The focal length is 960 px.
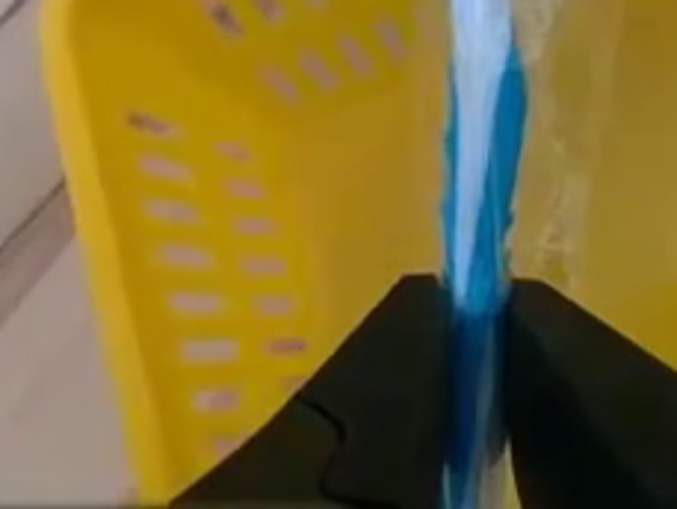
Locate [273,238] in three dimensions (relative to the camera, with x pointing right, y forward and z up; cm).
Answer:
(-1.1, 17.1, 0.3)

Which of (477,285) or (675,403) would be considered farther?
(477,285)

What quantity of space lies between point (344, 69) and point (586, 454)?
106 mm

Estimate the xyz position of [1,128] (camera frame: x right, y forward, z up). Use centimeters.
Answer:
(-7.1, 20.5, 2.7)

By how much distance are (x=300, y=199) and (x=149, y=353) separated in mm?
57

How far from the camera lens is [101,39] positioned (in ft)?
0.455

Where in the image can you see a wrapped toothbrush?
(468, 66)

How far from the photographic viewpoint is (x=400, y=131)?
17.6 centimetres

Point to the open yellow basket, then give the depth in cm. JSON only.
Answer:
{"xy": [202, 155], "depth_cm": 15.8}

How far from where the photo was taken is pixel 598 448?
7.0 centimetres

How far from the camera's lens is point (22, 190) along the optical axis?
201 mm

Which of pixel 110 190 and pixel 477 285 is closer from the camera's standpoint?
pixel 477 285

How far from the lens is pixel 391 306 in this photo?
0.098m

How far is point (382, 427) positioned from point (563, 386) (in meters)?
0.017

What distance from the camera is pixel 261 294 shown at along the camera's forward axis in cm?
16.1

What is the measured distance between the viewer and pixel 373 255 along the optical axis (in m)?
0.174

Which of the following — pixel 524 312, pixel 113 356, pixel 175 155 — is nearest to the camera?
pixel 524 312

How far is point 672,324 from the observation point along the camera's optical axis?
159mm
